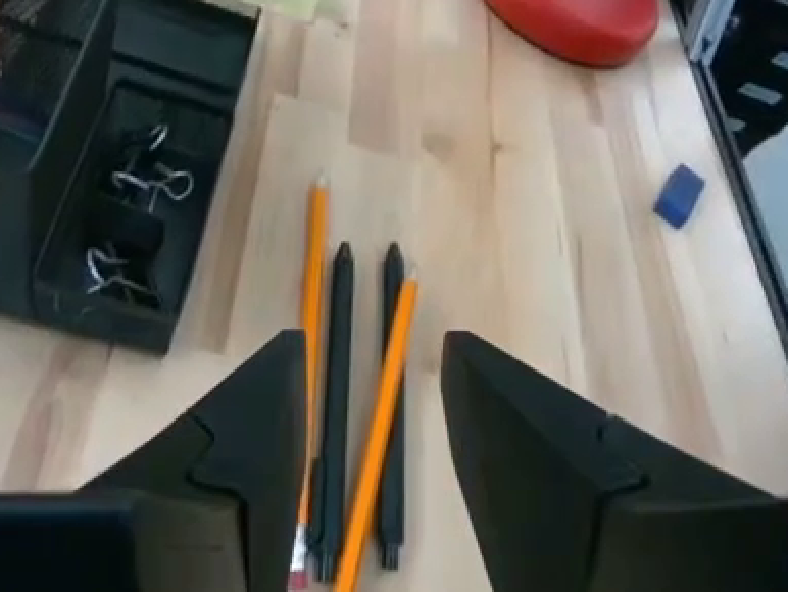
If the image were mistakenly rotated a full 360 degrees, which side of centre would the blue eraser block @ (682, 188) land on, right or left?
Answer: Right.
Suppose the picture is shown in a mirror. Does the blue eraser block @ (682, 188) then appear on the left?
Answer: Yes.
